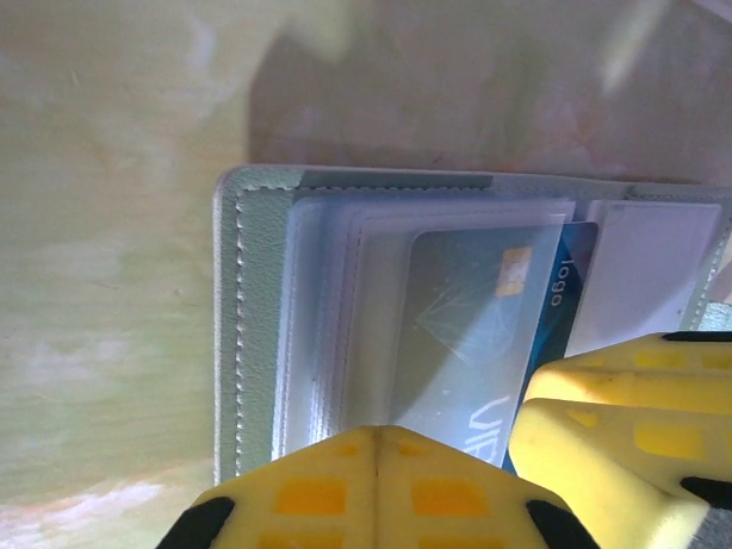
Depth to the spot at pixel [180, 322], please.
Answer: 0.083 metres
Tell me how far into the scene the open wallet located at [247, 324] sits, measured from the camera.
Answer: 0.084 metres
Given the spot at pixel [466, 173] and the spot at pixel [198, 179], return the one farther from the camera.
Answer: the spot at pixel [466, 173]
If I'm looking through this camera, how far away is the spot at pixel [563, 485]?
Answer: 0.088 metres
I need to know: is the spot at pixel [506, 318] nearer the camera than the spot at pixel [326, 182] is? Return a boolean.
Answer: false
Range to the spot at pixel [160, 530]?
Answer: 0.096 metres
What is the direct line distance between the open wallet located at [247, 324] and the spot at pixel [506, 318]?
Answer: 0.056 metres
